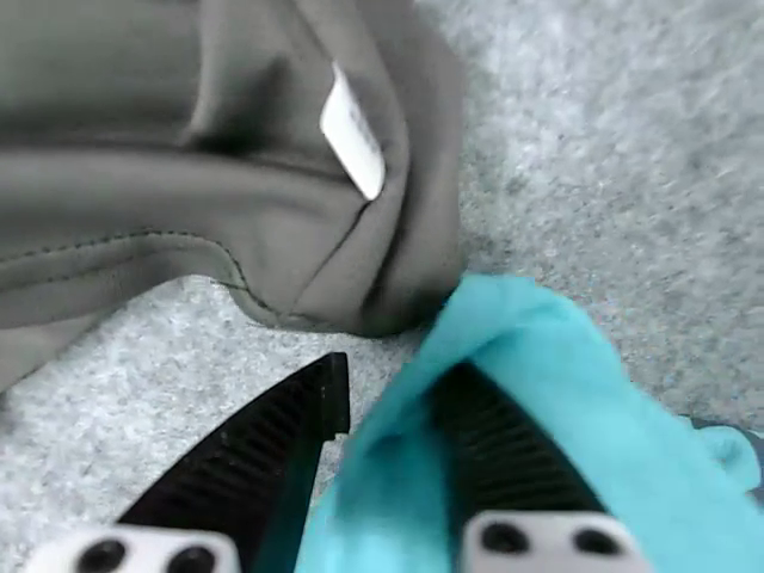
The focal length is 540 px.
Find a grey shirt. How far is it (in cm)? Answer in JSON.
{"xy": [179, 156], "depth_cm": 8.2}
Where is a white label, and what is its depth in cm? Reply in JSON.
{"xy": [352, 130], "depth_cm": 7.6}
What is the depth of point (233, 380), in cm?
14.0
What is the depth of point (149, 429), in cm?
14.8
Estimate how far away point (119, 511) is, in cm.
16.3
